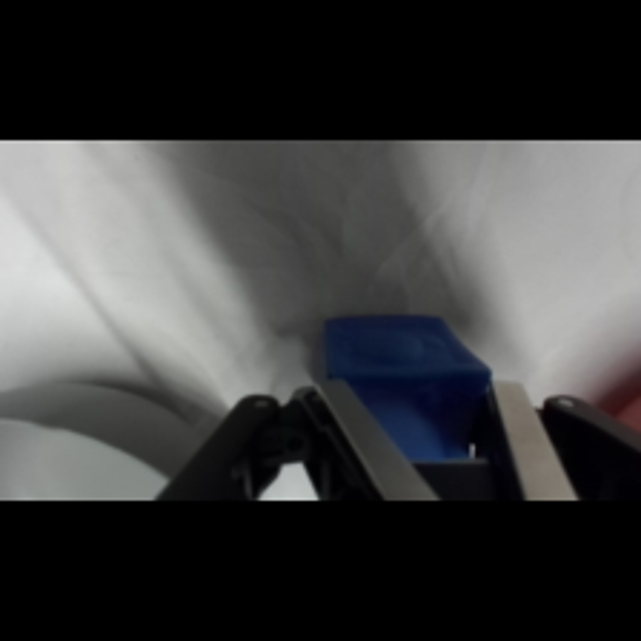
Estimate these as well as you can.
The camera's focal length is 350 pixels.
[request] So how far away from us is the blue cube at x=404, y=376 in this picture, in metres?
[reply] 0.116
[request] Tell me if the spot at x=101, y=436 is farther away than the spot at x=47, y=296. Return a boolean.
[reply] False
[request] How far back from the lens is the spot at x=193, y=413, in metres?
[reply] 0.190
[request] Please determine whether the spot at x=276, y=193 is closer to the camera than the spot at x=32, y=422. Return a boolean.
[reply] False
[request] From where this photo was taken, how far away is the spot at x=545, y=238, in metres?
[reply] 0.160
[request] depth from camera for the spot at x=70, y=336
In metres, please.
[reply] 0.175
